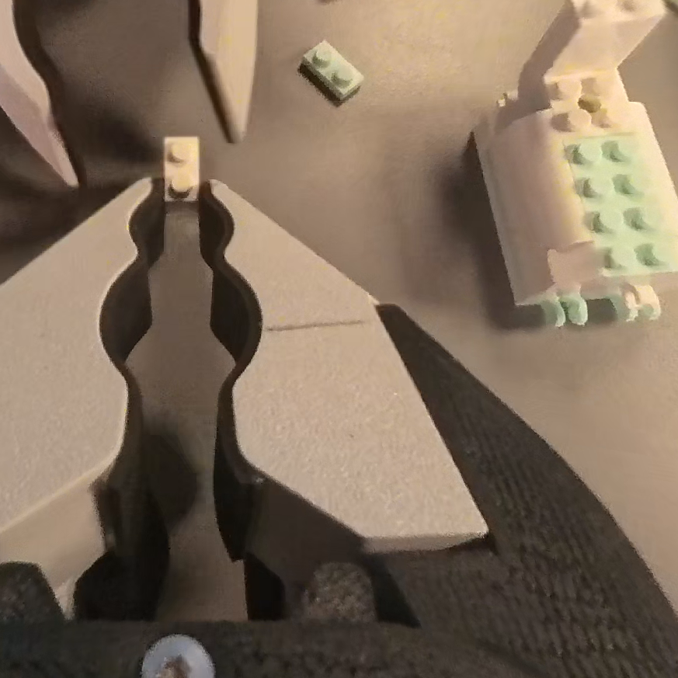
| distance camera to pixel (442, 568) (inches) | 2.8 |
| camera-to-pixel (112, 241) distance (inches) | 4.0 |
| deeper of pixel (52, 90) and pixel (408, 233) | pixel (408, 233) |
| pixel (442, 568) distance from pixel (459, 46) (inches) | 6.0 |
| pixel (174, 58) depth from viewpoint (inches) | 6.4 |
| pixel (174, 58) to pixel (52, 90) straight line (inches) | 2.0 |
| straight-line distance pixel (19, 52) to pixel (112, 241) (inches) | 2.1 |
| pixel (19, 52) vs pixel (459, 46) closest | pixel (19, 52) |
